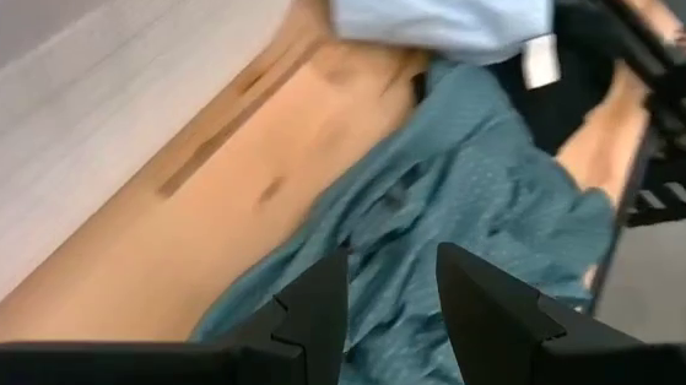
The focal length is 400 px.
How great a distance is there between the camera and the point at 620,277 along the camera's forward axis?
149.8 cm

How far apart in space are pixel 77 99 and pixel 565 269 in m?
0.336

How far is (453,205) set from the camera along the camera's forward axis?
11.61 inches

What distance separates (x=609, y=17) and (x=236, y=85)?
20.12 inches

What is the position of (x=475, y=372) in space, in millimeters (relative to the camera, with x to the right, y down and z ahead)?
(27, 36, 79)

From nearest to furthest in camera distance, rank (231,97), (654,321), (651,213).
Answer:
(231,97) < (651,213) < (654,321)

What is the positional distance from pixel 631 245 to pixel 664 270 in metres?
0.206

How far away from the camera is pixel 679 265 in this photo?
1.650m

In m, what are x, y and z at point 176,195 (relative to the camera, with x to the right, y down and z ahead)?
(-0.122, 0.002, 0.294)

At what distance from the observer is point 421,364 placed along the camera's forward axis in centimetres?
26.3

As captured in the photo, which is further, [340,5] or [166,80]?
[340,5]

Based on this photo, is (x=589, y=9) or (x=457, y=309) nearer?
(x=457, y=309)

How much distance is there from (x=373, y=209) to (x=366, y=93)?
151 mm

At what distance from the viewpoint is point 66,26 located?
99 mm

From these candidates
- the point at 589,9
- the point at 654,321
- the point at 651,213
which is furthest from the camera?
the point at 654,321

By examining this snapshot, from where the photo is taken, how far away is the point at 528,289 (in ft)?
0.244

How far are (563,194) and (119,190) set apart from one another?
39.6cm

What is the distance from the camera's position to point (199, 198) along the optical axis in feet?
0.981

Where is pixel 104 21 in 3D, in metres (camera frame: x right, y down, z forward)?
(-0.066, -0.047, 0.110)

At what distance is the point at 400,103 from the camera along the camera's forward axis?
391 millimetres

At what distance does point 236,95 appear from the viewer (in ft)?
1.076

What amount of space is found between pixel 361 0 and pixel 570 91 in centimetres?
27.2

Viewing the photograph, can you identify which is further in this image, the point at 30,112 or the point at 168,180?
the point at 168,180
